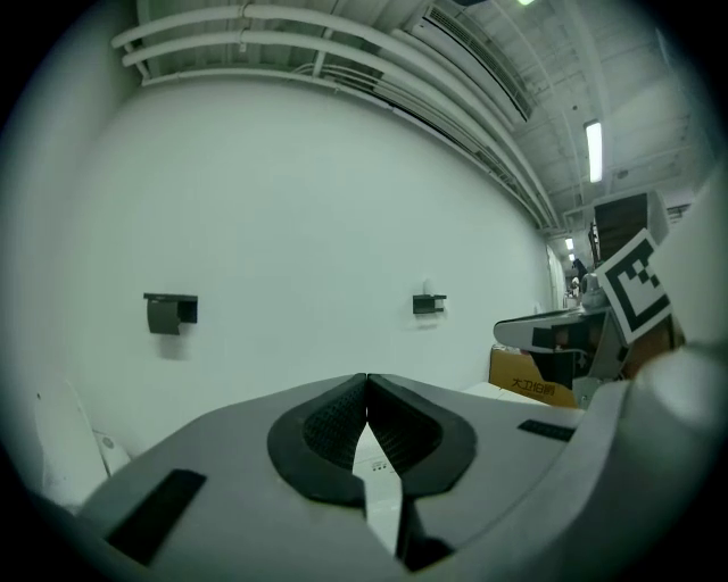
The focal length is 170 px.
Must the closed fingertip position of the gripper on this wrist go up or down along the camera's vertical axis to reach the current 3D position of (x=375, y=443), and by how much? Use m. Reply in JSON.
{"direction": "down", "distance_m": 0.414}

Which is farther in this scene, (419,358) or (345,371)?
(419,358)

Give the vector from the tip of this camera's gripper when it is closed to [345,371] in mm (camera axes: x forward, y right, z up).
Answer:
(591, -95, -295)

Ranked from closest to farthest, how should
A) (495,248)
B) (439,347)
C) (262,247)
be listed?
(262,247)
(439,347)
(495,248)

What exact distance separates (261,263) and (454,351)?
3.834 ft

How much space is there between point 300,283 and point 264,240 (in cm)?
22.5

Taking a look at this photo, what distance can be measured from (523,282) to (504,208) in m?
0.95

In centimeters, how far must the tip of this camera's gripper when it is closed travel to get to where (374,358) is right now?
70.7

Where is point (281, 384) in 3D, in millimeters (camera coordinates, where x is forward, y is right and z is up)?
(586, -328, -369)

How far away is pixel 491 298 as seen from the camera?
1.26 metres

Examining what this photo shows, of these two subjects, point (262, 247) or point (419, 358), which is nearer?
point (262, 247)

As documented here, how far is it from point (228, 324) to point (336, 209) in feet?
2.15

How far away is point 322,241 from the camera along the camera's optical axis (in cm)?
70.4

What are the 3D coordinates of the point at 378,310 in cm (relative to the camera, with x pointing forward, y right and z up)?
(79.1, 6.0, -9.4)

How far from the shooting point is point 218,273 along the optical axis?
521mm

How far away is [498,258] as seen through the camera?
138.9cm

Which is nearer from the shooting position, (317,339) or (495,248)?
(317,339)

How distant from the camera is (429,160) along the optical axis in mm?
1089

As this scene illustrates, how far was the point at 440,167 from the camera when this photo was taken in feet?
3.75

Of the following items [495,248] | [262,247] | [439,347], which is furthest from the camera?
[495,248]

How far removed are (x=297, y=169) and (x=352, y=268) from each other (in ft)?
1.76

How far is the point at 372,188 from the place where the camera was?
0.84 meters

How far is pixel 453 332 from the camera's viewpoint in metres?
1.01

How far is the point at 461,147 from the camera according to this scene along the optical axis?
48.66 inches

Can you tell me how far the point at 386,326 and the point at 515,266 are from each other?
1.87 meters

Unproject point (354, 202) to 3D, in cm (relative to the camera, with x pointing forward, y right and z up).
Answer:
(78.3, -5.4, 42.9)

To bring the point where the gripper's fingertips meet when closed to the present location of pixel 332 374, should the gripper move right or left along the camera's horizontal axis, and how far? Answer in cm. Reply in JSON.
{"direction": "left", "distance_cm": 14.6}
